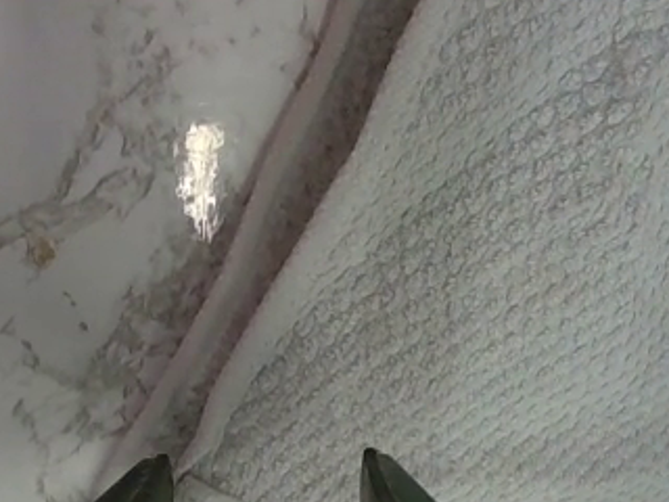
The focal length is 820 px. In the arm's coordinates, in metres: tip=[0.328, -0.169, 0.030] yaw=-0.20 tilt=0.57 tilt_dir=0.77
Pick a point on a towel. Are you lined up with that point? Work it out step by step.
Towel: pixel (605, 275)
Going straight down, the gripper lands at: (228, 426)
Offset right in the picture ≈ 0.085 m
Offset up in the picture ≈ 0.025 m
Picture right, in the arm's axes = (cos(yaw), sin(yaw)) = (cos(-0.20), sin(-0.20)) = (0.980, -0.199)
Picture up, in the arm's axes = (-sin(yaw), cos(yaw)) = (0.199, 0.980)
Move = offset right * picture right + offset up * picture up = 0.085 * (0.980, -0.199) + 0.025 * (0.199, 0.980) = (0.088, 0.008) m
New position = tip + move = (0.328, -0.169) + (0.088, 0.008) = (0.416, -0.161) m
Length of the move = sqrt(0.088^2 + 0.008^2) = 0.088 m
Lined up (within 0.02 m)? 0.088 >= 0.02, so no
